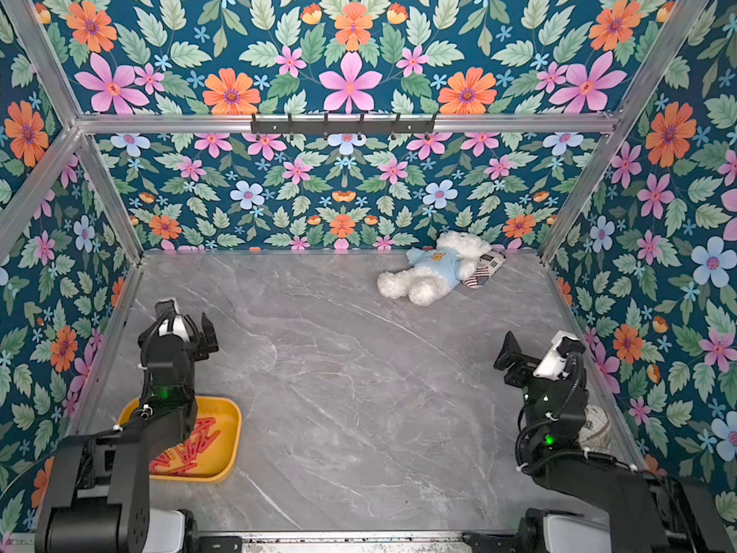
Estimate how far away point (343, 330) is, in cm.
106.0
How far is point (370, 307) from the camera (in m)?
1.10
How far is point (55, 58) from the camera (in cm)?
85.4
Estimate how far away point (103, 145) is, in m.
1.00
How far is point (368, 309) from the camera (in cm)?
110.3
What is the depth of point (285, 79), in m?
0.88
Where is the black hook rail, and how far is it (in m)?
(262, 125), 0.934 m
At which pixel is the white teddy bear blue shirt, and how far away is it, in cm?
(429, 275), 108.4 cm
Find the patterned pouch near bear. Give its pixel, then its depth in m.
(489, 262), 1.159 m
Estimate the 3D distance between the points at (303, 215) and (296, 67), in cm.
38.6
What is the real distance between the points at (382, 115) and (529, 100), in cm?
31.3
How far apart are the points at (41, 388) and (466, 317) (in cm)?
97.5
